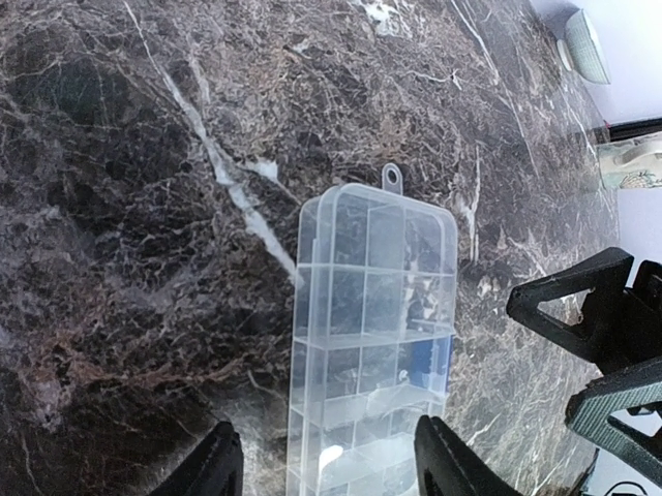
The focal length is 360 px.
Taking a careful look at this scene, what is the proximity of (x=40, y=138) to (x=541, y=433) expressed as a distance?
406 mm

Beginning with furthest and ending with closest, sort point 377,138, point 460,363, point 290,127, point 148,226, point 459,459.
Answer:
point 460,363
point 377,138
point 290,127
point 148,226
point 459,459

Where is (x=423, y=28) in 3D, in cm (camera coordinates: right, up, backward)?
(5.9, 12.8, -17.3)

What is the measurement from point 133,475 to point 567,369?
0.393m

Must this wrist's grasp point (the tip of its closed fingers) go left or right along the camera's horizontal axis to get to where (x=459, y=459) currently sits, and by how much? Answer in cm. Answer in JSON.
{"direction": "right", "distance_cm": 2.8}

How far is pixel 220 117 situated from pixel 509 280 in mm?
198

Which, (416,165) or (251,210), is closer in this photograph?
(251,210)

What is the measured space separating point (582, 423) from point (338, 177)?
0.126m

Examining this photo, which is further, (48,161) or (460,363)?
(460,363)

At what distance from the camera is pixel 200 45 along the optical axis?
3.99 inches

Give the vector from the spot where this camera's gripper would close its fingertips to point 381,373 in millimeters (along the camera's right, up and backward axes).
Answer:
(19, 9, -30)

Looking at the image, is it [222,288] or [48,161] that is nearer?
[48,161]

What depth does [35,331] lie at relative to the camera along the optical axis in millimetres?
72

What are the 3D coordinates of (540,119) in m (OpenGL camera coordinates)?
(0.204, 0.122, -0.274)

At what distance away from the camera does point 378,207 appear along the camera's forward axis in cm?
12.1

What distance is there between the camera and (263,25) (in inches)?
4.54

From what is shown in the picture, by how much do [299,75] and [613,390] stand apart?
156 mm

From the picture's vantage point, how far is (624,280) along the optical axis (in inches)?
5.34

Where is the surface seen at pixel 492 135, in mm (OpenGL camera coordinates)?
(113, 75, -209)

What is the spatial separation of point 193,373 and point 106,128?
0.077 metres

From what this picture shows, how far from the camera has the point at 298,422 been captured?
0.110m

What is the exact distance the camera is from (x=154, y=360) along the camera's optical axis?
92mm

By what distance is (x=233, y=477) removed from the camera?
0.222 ft

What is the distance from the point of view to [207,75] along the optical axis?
103 mm

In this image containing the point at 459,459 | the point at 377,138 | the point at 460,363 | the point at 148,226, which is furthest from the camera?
the point at 460,363

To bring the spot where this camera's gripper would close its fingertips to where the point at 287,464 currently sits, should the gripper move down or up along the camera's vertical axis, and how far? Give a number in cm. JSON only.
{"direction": "down", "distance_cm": 2.5}

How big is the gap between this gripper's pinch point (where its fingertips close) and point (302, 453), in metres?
0.018
